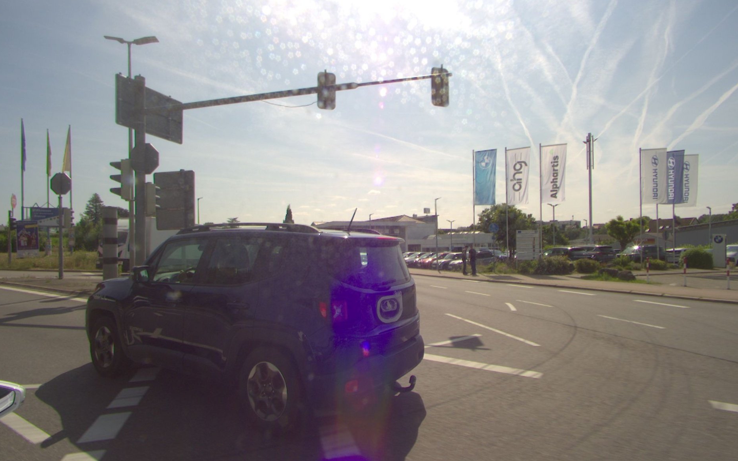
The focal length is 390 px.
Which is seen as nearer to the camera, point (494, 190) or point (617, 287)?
point (617, 287)

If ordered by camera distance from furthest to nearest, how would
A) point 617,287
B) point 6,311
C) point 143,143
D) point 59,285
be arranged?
point 617,287 > point 59,285 > point 143,143 > point 6,311

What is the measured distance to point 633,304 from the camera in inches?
440

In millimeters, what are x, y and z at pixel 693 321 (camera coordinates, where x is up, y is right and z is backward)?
(-1902, 7061, -8414)

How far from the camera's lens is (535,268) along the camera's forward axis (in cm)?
2346

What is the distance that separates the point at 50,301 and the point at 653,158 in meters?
32.9

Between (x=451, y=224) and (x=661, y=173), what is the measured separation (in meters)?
34.0

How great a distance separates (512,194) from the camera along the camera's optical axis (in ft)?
83.8

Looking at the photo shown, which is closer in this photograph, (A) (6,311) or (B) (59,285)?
(A) (6,311)

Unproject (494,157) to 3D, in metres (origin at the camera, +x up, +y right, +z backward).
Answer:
(4.65, 8.33, -25.88)

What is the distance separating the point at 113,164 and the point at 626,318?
13955 mm

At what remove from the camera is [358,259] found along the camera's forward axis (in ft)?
9.40

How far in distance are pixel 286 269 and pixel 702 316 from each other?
10.6m

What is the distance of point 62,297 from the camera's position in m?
10.9

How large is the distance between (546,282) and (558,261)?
15.0 feet

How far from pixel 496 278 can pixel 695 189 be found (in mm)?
17920

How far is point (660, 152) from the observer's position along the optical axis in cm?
2648

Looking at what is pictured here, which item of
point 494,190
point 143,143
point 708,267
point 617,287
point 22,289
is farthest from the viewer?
point 708,267

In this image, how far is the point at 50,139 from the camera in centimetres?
3639

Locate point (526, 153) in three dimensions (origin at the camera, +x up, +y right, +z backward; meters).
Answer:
(4.77, 10.22, -25.24)

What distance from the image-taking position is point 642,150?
2678 centimetres

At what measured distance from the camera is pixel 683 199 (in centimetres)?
2672

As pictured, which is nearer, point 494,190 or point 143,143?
point 143,143
